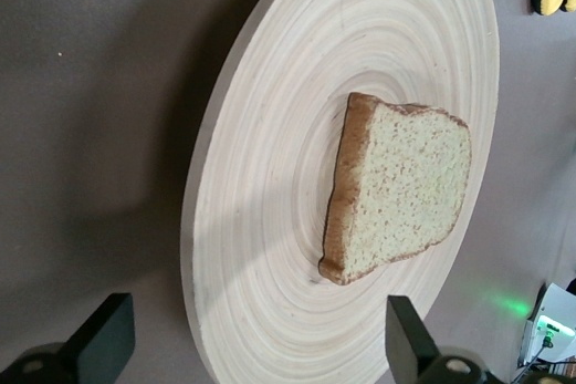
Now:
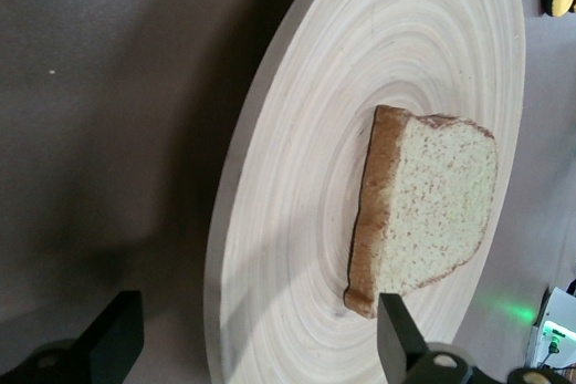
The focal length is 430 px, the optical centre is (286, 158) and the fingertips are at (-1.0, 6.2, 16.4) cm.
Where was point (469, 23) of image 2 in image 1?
[441, 20]
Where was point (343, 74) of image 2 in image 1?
[314, 62]
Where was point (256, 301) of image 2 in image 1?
[230, 257]
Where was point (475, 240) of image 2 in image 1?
[449, 222]
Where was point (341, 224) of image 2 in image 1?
[316, 198]
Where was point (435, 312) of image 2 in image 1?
[409, 289]
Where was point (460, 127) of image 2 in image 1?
[432, 115]
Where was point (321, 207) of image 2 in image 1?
[295, 181]
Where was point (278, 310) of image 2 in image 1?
[252, 269]
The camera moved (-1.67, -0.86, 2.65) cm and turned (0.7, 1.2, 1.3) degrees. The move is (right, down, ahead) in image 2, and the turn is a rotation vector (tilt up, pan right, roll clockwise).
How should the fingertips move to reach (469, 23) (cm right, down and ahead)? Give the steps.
In image 1: (441, 20)
Lens distortion: small
Without the rotation = (441, 20) rotated by (-0.7, -1.2, -1.3) degrees = (427, 23)
Parallax in x = 427 - 469 = -42 px
Pixels from centre = 427 - 286 = 141 px
Depth = (focal length * move right - pixels from centre * move ahead) / parallax = (430 * (-1.67) - 141 * 2.65) / (-42) = (-718.1 - 373.65) / (-42) = -1091.75 / (-42) = 26.0 cm
Right of the camera = (x - centre x) * depth / focal length = (469 - 286) * 26.0 / 430 = 11.1 cm
Down from the camera = (y - centre y) * depth / focal length = (23 - 158) * 26.0 / 430 = -8.2 cm
Offset = (right, down, depth) - fingertips = (11.1, -8.2, 26.0) - (-1.0, 6.2, 16.4) = (12.1, -14.4, 9.6) cm
Would the fingertips close on that exact spot? no
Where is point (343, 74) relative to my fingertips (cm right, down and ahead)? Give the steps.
In image 1: (314, 62)
Lens distortion: small
Without the rotation = (314, 62) rotated by (-0.7, -1.2, -1.3) degrees = (303, 67)
Parallax in x = 303 - 343 = -40 px
Pixels from centre = 303 - 286 = 17 px
Depth = (focal length * move right - pixels from centre * move ahead) / parallax = (430 * (-1.67) - 17 * 2.65) / (-40) = (-718.1 - 45.05) / (-40) = -763.15 / (-40) = 19.1 cm
Right of the camera = (x - centre x) * depth / focal length = (343 - 286) * 19.1 / 430 = 2.5 cm
Down from the camera = (y - centre y) * depth / focal length = (74 - 158) * 19.1 / 430 = -3.7 cm
Offset = (right, down, depth) - fingertips = (2.5, -3.7, 19.1) - (-1.0, 6.2, 16.4) = (3.5, -9.9, 2.7) cm
Would the fingertips close on that exact spot? no
